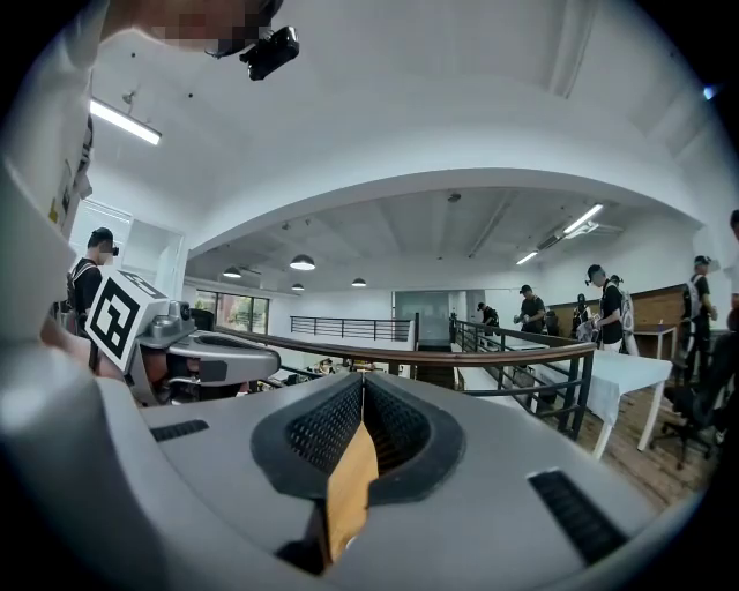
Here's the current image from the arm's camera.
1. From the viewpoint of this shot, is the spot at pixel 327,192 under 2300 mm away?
yes
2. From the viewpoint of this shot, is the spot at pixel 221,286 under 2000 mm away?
no
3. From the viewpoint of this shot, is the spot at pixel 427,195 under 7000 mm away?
yes
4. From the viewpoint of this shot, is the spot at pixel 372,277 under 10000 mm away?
yes
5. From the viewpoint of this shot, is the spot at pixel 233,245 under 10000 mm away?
yes
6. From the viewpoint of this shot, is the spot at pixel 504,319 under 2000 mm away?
no
